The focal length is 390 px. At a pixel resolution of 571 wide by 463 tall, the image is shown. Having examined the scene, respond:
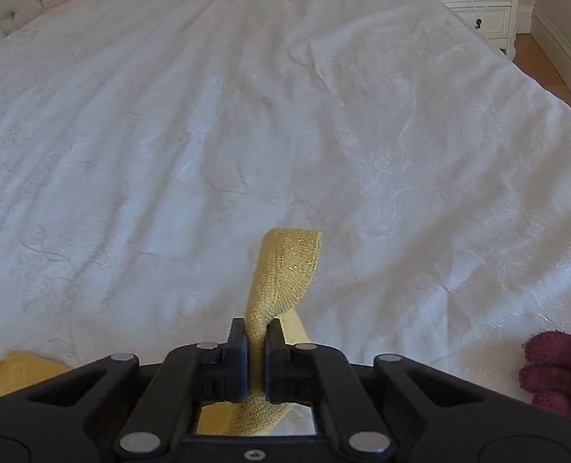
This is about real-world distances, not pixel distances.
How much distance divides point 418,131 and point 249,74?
0.974 ft

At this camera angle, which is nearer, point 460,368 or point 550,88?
point 460,368

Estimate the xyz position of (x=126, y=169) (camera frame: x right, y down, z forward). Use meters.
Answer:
(-0.232, -0.093, 0.529)

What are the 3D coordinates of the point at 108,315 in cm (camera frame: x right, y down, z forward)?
(-19.4, 9.3, 38.9)

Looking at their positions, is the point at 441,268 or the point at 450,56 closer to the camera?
the point at 441,268

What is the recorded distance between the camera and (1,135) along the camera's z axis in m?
0.69

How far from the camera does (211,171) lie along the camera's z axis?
48.1 centimetres

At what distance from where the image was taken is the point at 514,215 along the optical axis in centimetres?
31.0

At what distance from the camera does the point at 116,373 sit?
0.256ft

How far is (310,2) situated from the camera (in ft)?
2.21

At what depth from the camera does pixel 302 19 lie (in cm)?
64.4

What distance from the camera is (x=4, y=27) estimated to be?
115.4cm

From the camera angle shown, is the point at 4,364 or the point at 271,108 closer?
the point at 4,364

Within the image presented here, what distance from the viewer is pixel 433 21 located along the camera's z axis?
56.7 cm

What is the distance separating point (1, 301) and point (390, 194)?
51.5 centimetres

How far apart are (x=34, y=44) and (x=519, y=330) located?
1.34 m

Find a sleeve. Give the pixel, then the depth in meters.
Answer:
(289,262), 0.141 meters

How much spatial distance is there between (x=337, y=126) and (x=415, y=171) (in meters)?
0.12
